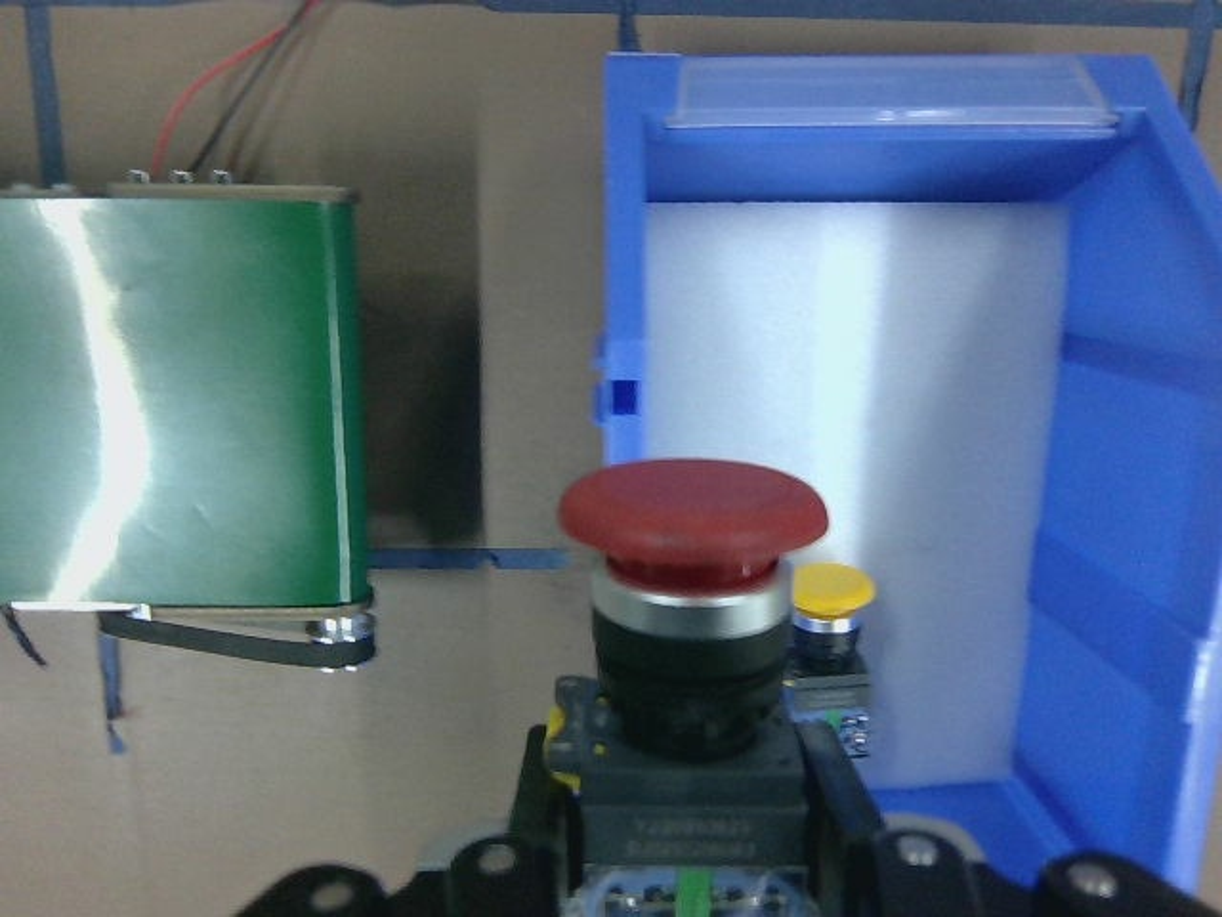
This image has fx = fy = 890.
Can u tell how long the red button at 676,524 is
Approx. 41 millimetres

